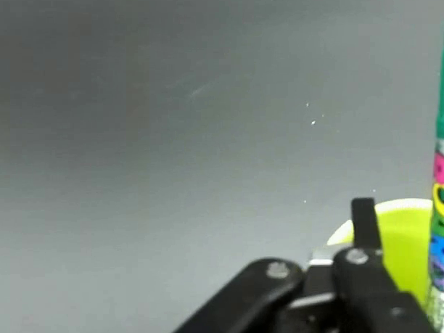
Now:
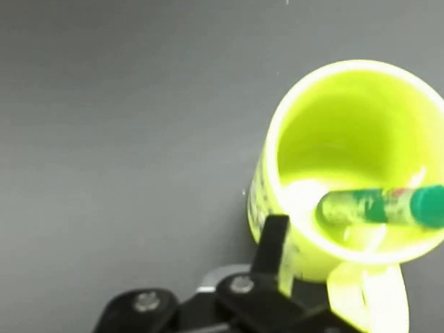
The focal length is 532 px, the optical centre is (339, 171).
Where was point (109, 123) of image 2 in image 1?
[123, 264]
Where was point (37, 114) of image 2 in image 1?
[44, 257]
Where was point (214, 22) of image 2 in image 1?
[238, 148]
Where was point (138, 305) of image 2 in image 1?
on the gripper
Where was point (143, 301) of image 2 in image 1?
on the gripper
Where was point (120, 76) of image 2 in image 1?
[137, 210]
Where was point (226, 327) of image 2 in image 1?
on the gripper
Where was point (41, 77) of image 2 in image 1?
[52, 215]
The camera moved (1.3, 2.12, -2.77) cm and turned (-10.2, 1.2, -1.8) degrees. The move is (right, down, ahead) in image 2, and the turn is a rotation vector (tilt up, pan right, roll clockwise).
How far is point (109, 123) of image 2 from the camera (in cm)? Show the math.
Match in image 1: (123, 264)
Lens distortion: small
Corrected for the turn = (123, 264) rotated by (10.2, -1.2, 1.8) degrees = (112, 162)
Disparity in y = 162 − 123 = 39 px
Pixels from centre = 162 − 171 = -9 px
Depth = (focal length × move down − pixels from centre × move ahead) ÷ disparity = (532 × 2.12 − (-9) × (-2.77)) ÷ 39 = (1127.84 − 24.93) ÷ 39 = 1102.91 ÷ 39 = 28.3 cm
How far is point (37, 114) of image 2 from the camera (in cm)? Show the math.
Match in image 1: (44, 257)
Lens distortion: small
Corrected for the turn = (44, 257) rotated by (10.2, -1.2, 1.8) degrees = (32, 153)
Disparity in y = 153 − 114 = 39 px
Pixels from centre = 153 − 171 = -18 px
Depth = (focal length × move down − pixels from centre × move ahead) ÷ disparity = (532 × 2.12 − (-18) × (-2.77)) ÷ 39 = (1127.84 − 49.86) ÷ 39 = 1077.98 ÷ 39 = 27.6 cm
